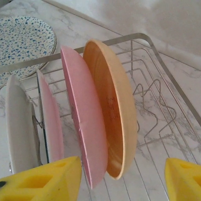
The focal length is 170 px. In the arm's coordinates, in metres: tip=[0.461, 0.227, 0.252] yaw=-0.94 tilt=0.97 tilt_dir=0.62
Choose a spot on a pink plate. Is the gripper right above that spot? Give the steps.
Pink plate: at (82, 117)
Where the gripper would land: (122, 188)
Offset right in the image ≈ -0.037 m
Offset up in the image ≈ 0.048 m
Image right, in the arm's axes = (cos(yaw), sin(yaw)) = (cos(-0.94), sin(-0.94)) = (0.590, -0.808)
Image up, in the arm's axes = (-sin(yaw), cos(yaw)) = (0.808, 0.590)
Move = offset right × image right + offset up × image up = -0.037 × (0.590, -0.808) + 0.048 × (0.808, 0.590) = (0.017, 0.058) m
New position = tip + move = (0.461, 0.227) + (0.017, 0.058) = (0.478, 0.285) m
Distance to move = √(0.017² + 0.058²) = 0.060 m
Lined up (within 0.02 m)? 0.060 ≥ 0.02, so no
